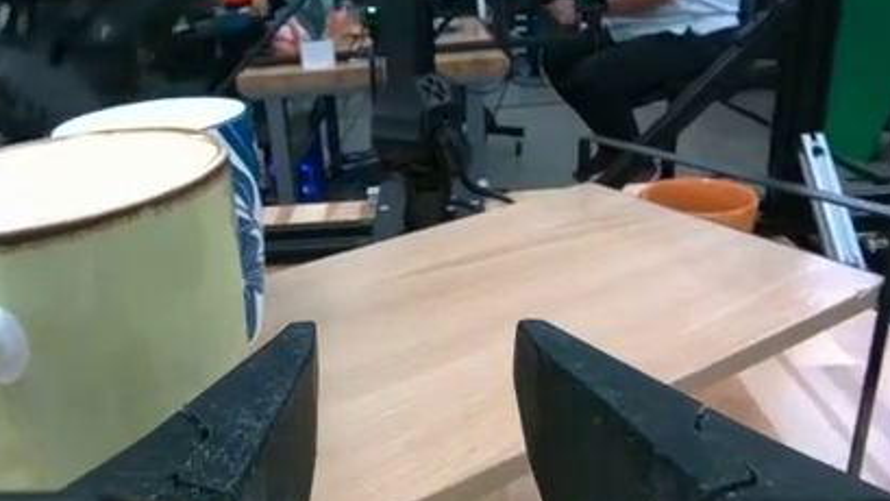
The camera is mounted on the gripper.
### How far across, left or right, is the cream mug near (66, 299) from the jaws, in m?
Left: 0.075 m.

